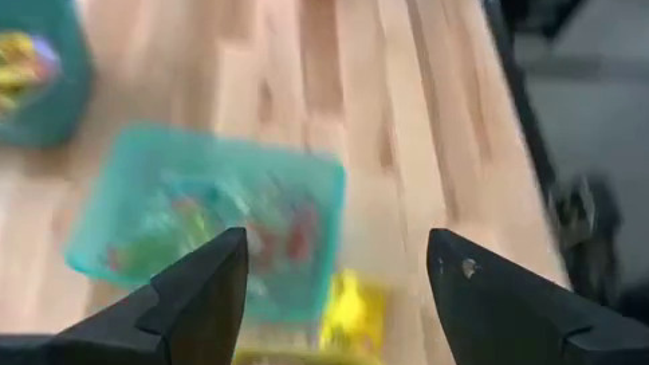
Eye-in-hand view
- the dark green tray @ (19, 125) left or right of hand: Left.
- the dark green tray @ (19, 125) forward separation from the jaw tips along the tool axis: 0.255m.
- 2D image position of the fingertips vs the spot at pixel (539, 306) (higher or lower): Higher.
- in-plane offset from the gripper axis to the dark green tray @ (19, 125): Left: 0.248m, down: 0.028m.
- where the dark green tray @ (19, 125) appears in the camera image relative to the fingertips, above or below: Above.
